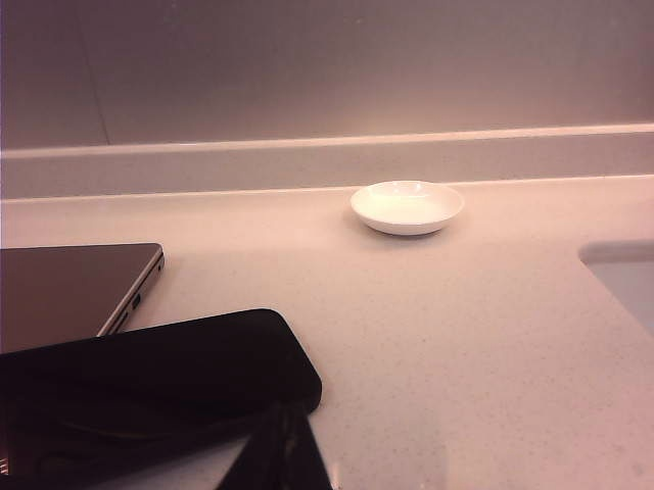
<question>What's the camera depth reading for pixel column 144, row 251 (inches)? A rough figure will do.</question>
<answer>14</answer>
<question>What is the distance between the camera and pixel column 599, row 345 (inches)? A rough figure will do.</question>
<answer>11</answer>
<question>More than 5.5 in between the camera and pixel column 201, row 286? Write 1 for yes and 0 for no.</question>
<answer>1</answer>
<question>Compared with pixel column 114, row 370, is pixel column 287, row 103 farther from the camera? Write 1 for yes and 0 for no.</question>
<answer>1</answer>
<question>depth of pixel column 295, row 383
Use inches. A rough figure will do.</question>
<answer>9</answer>
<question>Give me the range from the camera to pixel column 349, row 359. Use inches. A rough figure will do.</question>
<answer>11</answer>
